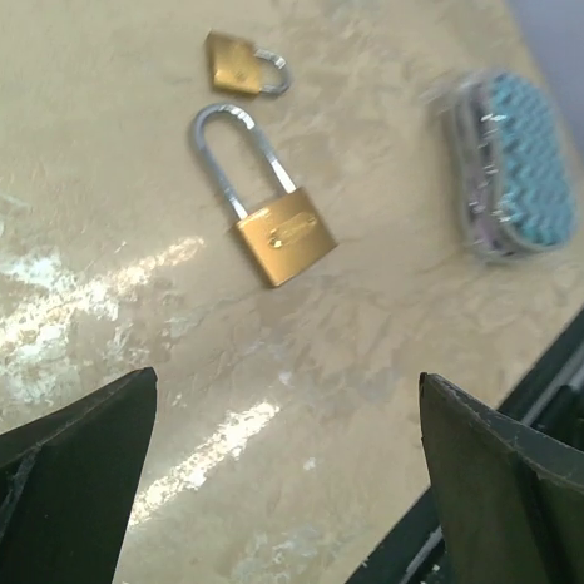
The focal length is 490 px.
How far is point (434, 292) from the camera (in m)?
0.377
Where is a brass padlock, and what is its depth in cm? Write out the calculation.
Position in the image: (286, 234)
Endpoints: (205, 107), (307, 267)
Size in the image = √((307 − 205)² + (267 − 107)²) = 190 px
Physical size ≈ 11.7 cm
Distance from the camera = focal length × physical size ÷ size in the image = 490 × 11.7 ÷ 190 = 30.2 cm
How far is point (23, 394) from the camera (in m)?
0.224
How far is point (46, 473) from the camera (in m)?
0.087
